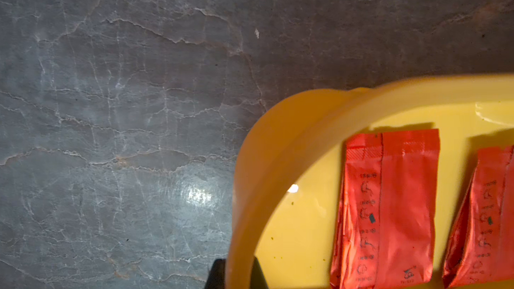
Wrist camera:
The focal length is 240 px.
### How far must I push the gripper forward so the fingertips line up with the bag near <383, 252> in mm? Roughly is fine.
30 mm

### need to line the fingers up with the bag near <383, 252>, which way, left or right?
right

